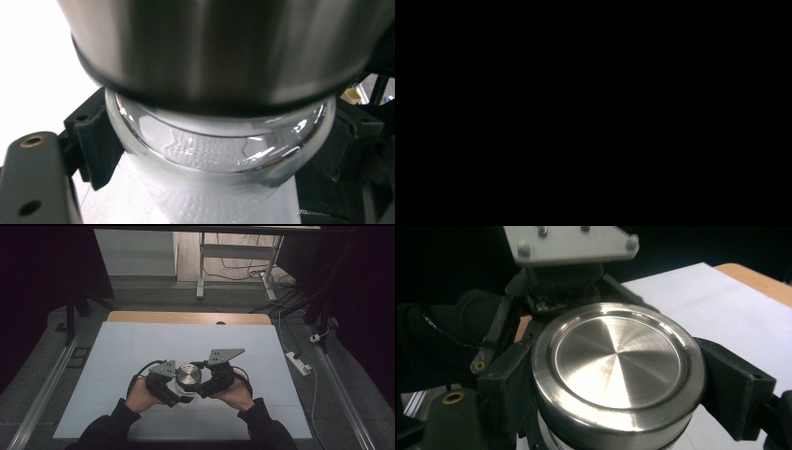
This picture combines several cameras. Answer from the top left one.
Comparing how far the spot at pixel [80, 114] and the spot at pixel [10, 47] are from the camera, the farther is the spot at pixel [10, 47].
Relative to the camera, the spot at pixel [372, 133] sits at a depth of 0.070 m.
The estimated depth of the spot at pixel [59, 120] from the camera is 0.223 m.
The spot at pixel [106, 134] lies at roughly 0.082 m from the camera.
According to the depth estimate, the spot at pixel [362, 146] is 0.072 m from the camera.
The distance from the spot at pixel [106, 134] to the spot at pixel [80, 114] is 0.012 m.
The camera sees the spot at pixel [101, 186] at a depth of 0.083 m.
